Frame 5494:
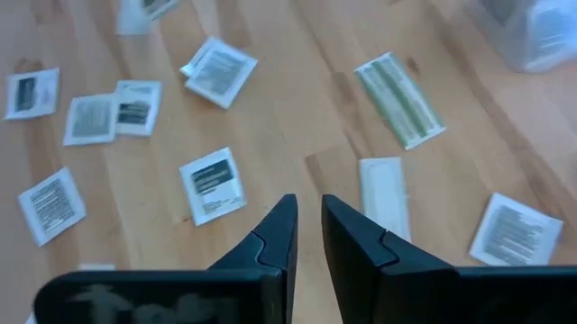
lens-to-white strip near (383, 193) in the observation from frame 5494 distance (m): 0.247
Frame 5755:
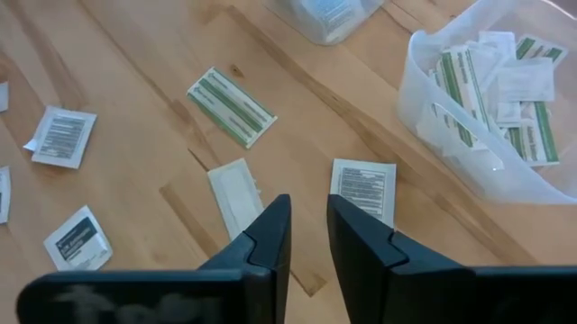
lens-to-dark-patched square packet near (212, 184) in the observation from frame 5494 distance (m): 0.263
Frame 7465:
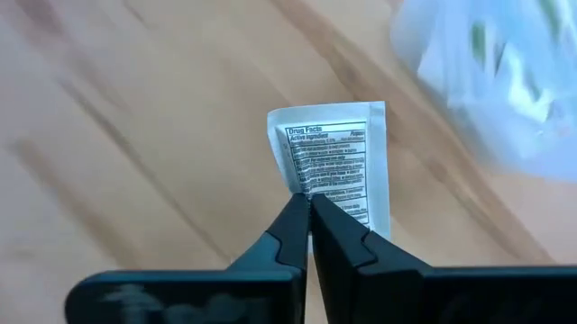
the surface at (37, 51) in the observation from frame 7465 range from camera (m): 0.159
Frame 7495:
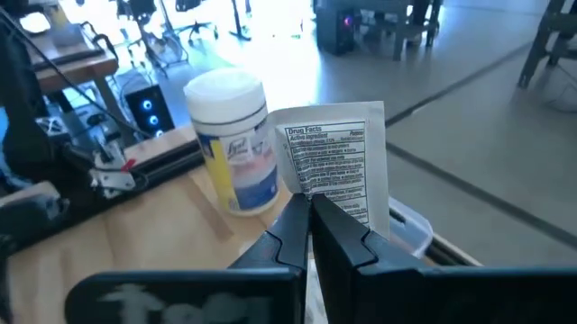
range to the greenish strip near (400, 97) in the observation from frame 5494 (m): 0.264
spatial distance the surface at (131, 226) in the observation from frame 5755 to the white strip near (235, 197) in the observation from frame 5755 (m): 0.097
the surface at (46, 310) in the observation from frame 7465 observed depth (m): 0.153
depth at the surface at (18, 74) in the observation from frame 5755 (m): 0.321
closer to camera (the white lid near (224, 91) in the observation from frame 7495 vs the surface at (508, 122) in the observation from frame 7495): white lid near (224, 91) in the observation from frame 7495
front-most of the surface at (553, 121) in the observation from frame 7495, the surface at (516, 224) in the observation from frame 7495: surface at (516, 224) in the observation from frame 7495
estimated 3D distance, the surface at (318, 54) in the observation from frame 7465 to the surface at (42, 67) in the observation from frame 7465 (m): 0.153
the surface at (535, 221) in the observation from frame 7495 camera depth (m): 1.389
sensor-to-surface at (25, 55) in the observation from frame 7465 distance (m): 0.159
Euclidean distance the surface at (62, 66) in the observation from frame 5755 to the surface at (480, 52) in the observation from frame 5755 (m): 0.410
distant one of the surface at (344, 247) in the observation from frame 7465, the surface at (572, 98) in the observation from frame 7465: surface at (572, 98) in the observation from frame 7465
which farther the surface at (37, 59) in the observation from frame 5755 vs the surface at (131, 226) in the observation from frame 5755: surface at (37, 59) in the observation from frame 5755
